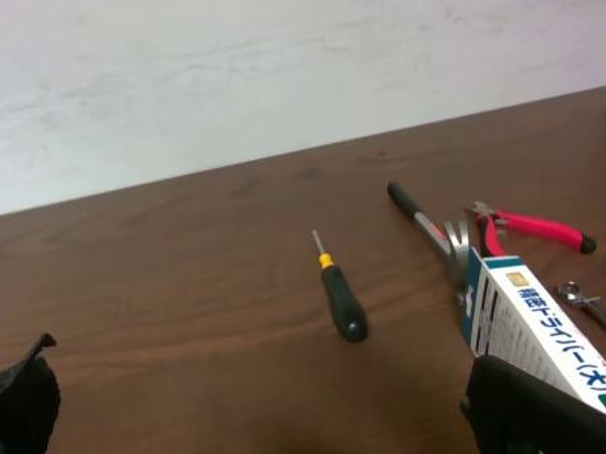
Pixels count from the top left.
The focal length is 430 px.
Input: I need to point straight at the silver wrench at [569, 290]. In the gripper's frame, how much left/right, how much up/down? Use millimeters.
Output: right 223 mm; down 92 mm
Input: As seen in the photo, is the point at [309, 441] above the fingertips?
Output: no
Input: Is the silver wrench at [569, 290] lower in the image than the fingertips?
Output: no
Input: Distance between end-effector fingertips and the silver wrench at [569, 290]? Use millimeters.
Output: 309 mm
